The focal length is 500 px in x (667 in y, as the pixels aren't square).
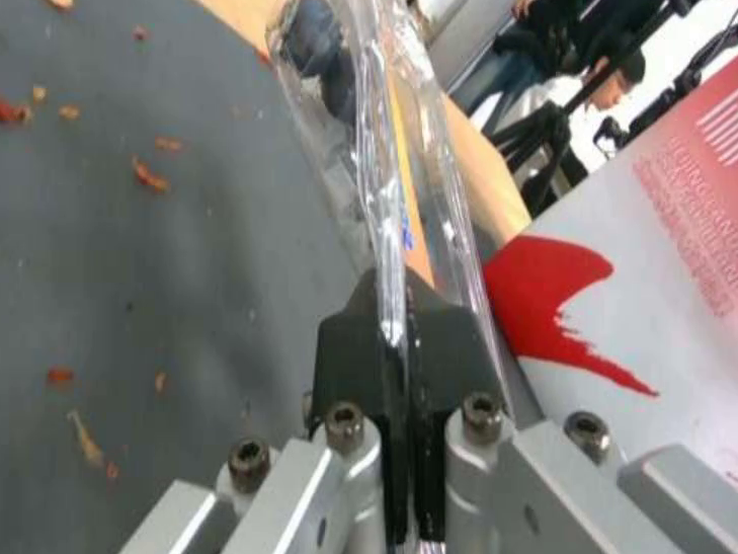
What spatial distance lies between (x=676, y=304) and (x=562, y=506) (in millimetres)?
340

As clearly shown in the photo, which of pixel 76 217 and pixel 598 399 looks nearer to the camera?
pixel 76 217

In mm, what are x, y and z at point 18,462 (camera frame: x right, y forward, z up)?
(-89, 120, -35)

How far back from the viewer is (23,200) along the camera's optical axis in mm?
150

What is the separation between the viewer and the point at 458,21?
289.9 centimetres

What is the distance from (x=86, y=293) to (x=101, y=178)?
0.041 meters

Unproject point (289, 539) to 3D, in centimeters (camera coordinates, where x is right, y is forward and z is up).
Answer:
(-1.2, 7.5, -3.0)

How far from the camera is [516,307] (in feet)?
1.387

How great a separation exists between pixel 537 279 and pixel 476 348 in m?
0.316

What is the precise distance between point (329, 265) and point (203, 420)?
11.7 cm

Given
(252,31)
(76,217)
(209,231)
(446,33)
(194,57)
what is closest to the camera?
(76,217)

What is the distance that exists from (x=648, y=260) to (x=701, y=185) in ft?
0.169

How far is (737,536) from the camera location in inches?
2.83

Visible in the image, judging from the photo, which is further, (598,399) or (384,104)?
(598,399)

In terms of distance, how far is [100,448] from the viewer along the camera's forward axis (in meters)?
0.137

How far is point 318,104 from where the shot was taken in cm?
16.3

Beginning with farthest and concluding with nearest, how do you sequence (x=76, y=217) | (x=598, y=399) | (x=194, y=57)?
1. (x=598, y=399)
2. (x=194, y=57)
3. (x=76, y=217)

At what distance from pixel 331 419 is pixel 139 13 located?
216mm

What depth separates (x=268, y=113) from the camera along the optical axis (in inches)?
11.58

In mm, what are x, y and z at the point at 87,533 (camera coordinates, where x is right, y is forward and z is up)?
(-74, 125, -50)

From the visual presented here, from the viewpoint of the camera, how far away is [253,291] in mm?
214

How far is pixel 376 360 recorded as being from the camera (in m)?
0.116

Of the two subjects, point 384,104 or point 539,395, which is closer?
point 384,104
